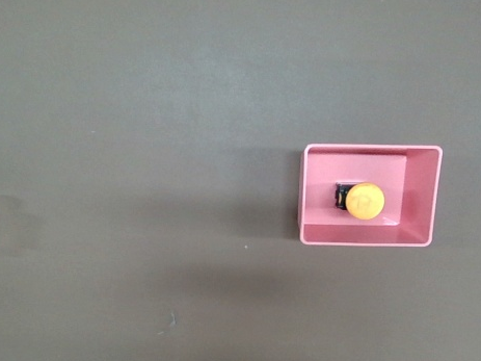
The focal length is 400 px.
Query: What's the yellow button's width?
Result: roughly 3.8 cm
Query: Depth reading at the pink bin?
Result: Around 48.9 cm.
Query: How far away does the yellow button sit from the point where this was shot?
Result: The depth is 41.9 cm.
